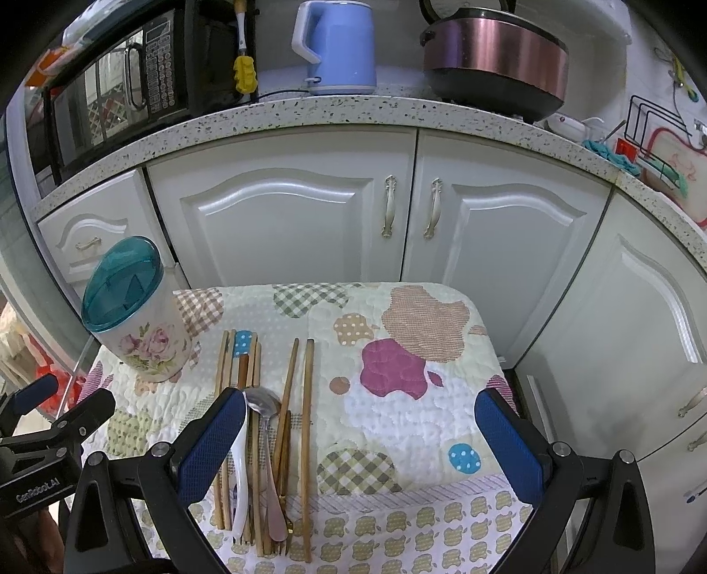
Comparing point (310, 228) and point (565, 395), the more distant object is point (565, 395).
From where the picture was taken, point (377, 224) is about 42.5cm away.
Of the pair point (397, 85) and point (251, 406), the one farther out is point (397, 85).
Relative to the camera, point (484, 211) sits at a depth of 40.2cm.
